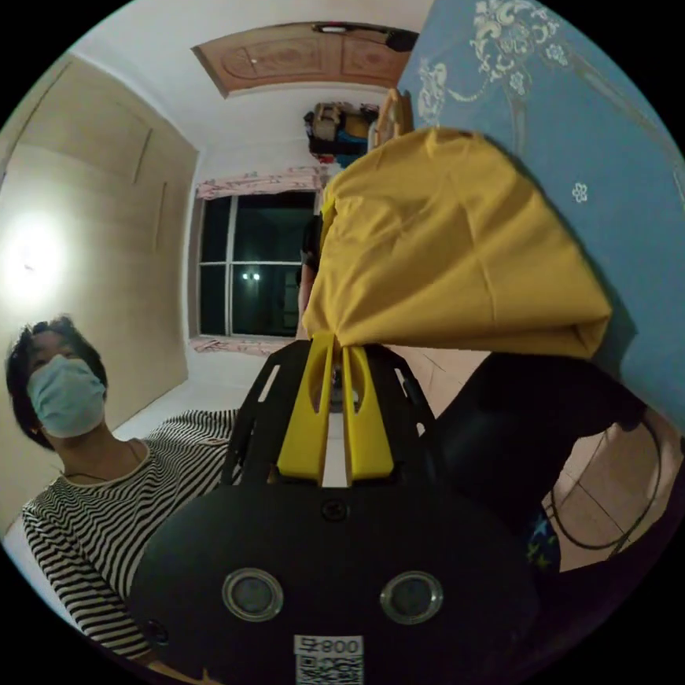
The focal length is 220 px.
> From the camera's point of view, is the surface at (357, 143) or the surface at (327, 172) farther away?
[A] the surface at (357, 143)
[B] the surface at (327, 172)
[B]
> Report the depth value at the surface at (255, 269).
[A] 415 cm
[B] 210 cm
[C] 106 cm
[A]
> Please report the distance between the lens and the surface at (174, 260).
[A] 332 cm
[B] 726 cm
[A]
> In the actual world, the surface at (285, 207) is how far from the surface at (357, 143)?
[A] 186 cm
[B] 331 cm
[C] 59 cm
[D] 105 cm
[A]
> How much distance separates the camera from the surface at (285, 207)?
[A] 830 cm
[B] 81 cm
[C] 176 cm
[D] 383 cm
[D]
> Kindly provide the distance between the surface at (255, 269) and the surface at (327, 172).
[A] 238 cm
[B] 516 cm
[A]
> Report the depth value at the surface at (269, 271).
[A] 242 cm
[B] 419 cm
[B]
